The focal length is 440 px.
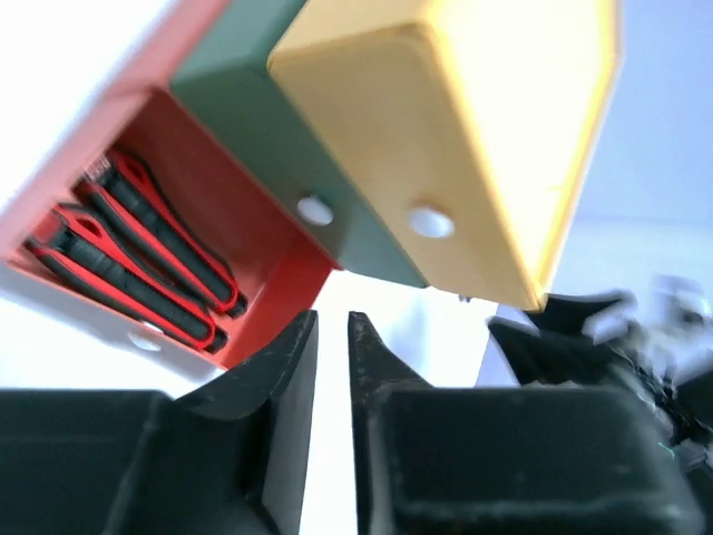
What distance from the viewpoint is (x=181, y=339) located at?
0.309m

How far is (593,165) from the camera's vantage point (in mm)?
750

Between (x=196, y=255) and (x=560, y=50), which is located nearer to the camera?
(x=560, y=50)

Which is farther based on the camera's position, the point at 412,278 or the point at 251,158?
the point at 412,278

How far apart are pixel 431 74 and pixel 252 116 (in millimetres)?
95

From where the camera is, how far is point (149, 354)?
30.6 centimetres

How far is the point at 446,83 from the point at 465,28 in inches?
0.77

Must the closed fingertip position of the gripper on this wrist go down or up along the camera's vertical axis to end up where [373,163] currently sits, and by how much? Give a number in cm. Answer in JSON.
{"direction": "up", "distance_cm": 6.3}

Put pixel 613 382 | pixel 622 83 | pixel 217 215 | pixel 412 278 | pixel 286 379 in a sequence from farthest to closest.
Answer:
pixel 622 83
pixel 613 382
pixel 217 215
pixel 412 278
pixel 286 379

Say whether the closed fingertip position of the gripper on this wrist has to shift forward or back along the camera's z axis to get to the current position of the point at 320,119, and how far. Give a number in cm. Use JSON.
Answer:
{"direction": "forward", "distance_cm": 2.8}

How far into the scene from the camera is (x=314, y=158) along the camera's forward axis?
0.207 metres

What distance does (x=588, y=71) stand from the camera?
273 mm

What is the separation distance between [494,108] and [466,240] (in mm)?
66

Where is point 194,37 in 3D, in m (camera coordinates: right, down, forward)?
(-0.076, -0.117, 0.215)

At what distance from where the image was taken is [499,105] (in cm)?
16.8

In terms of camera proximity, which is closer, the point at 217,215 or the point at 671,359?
the point at 217,215

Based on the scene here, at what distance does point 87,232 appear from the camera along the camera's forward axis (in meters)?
0.248

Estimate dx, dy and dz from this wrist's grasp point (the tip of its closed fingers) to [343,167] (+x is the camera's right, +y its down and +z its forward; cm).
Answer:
(0.3, -6.5, 5.3)

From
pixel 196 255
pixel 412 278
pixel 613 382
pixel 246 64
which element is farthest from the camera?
pixel 613 382

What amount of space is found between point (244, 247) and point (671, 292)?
381 millimetres

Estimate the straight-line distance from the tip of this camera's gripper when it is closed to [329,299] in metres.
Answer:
0.300

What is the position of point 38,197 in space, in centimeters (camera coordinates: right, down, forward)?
(-15.2, -3.6, 21.2)

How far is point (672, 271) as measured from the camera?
772 millimetres

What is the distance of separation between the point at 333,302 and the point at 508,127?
0.302 metres

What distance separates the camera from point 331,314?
0.456 meters

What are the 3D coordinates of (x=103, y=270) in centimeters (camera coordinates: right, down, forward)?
(-14.4, -0.1, 25.6)

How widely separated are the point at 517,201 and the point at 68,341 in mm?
266
